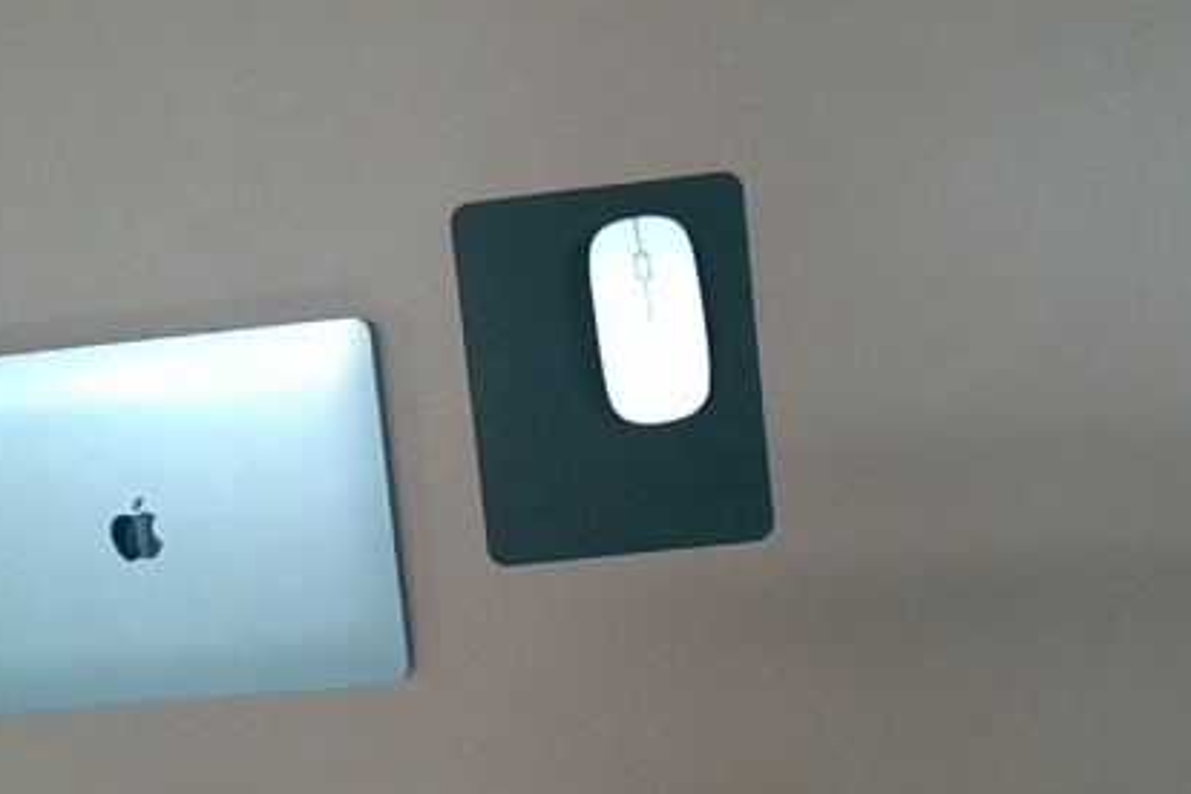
Input: From the camera's view, to catch the laptop near 136,510 before it topples sideways into the mouse near 651,317, put the support on its left or right side?
Output: Right
Input: If the mouse near 651,317 were mistakenly moved to exactly where the laptop near 136,510 is, would it shift to the left or right?
Output: Left
